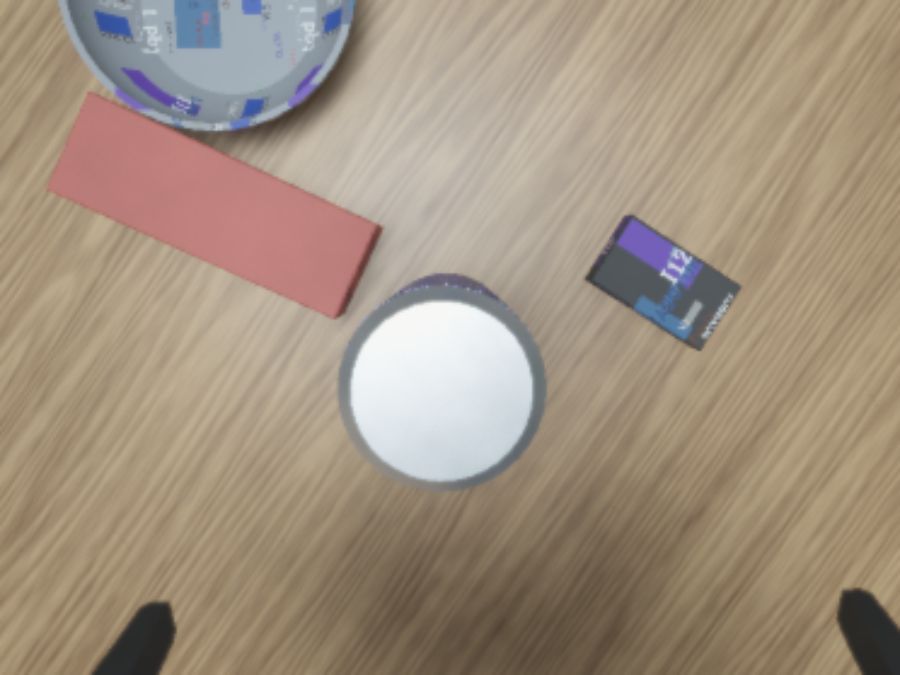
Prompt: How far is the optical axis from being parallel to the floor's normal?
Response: 6°.

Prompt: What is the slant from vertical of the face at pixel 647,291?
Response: 90°.

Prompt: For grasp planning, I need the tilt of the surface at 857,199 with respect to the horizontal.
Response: 0°.

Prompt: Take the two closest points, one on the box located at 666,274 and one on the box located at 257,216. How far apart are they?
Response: 8 centimeters.

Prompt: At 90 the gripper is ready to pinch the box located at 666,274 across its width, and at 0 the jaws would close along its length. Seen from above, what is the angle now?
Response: 33°.

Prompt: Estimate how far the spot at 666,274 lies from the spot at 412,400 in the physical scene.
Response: 15 centimeters.

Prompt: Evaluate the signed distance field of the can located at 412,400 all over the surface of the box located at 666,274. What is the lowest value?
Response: 3 centimeters.

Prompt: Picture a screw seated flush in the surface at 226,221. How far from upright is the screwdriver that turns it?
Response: 0°.

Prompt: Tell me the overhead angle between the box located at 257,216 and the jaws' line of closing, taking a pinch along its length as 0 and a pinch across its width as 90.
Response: 26°.

